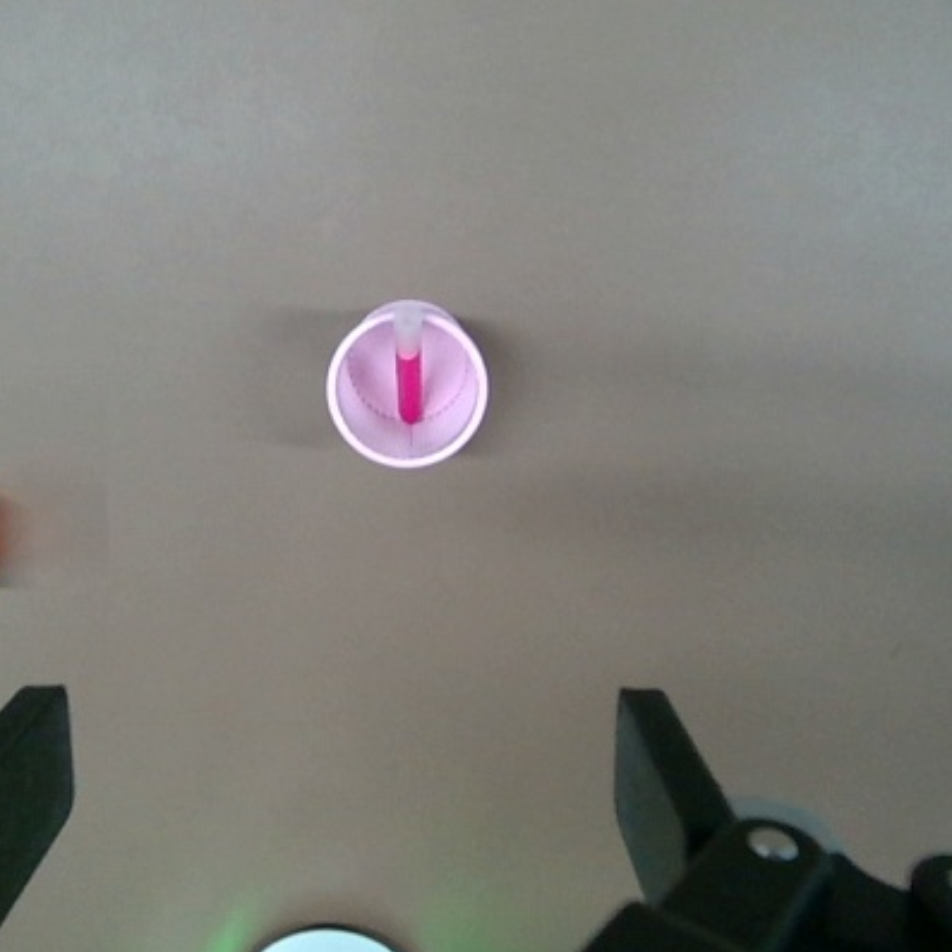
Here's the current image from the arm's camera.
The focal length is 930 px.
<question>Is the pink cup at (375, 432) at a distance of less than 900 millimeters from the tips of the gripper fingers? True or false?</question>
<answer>True</answer>
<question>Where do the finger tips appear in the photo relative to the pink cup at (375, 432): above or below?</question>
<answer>Below</answer>
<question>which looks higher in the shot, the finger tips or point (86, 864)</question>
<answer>The finger tips</answer>
